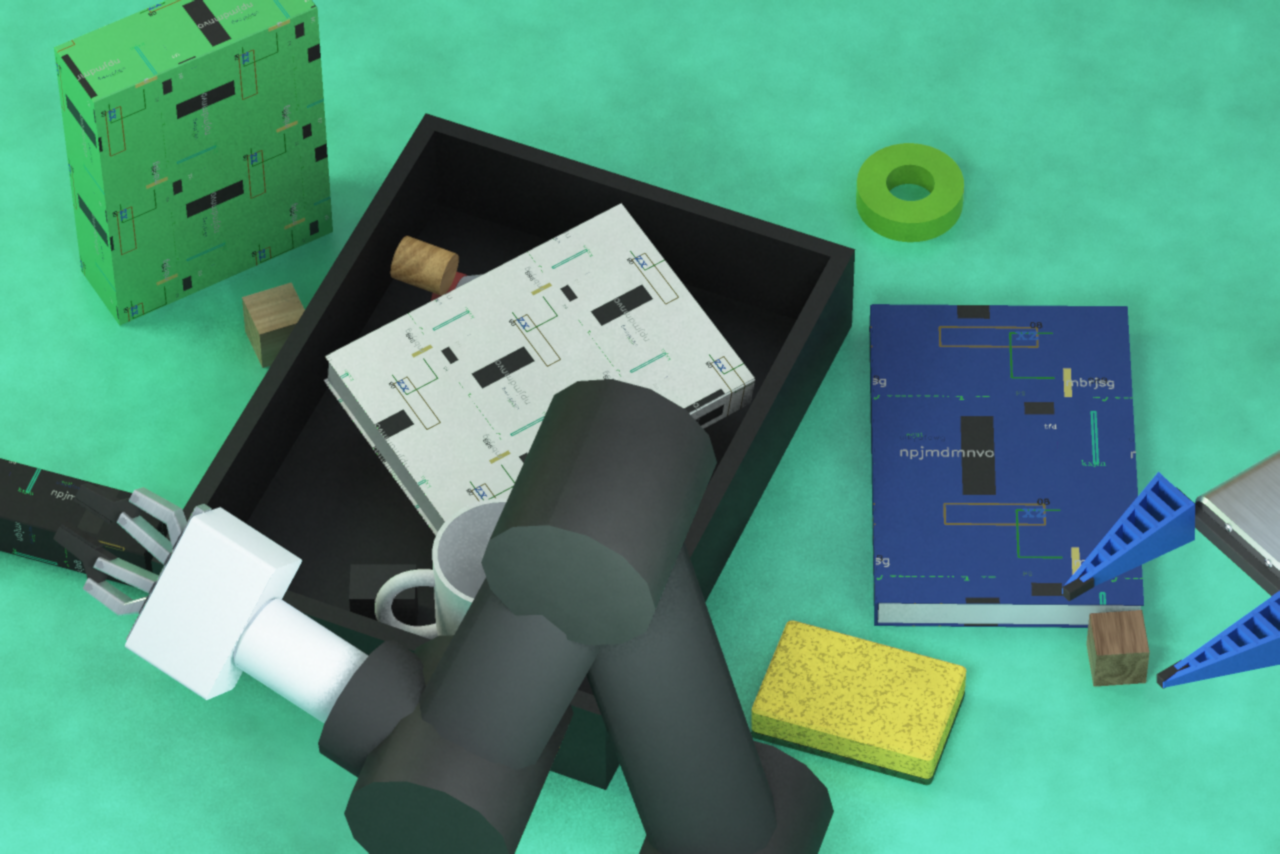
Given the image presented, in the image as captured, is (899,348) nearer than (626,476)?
No

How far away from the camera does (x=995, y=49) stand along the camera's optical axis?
3.741m

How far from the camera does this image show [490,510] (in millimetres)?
3376

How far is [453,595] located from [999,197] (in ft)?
1.773

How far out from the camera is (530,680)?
3.008 metres

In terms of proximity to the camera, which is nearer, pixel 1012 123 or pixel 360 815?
pixel 360 815

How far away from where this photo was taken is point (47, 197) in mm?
3659

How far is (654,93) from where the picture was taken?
3.717 meters

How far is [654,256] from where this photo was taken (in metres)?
3.523

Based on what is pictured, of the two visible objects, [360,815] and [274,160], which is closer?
[360,815]

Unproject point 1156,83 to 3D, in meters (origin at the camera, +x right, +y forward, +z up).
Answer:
(0.346, 3.721, 0.230)

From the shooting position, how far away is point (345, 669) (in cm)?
308.8

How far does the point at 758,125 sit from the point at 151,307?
42.7cm

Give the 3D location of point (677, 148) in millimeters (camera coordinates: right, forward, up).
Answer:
(25, 3685, 185)

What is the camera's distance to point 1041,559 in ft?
11.270

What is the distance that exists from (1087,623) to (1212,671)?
493mm

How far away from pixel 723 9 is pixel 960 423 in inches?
16.15
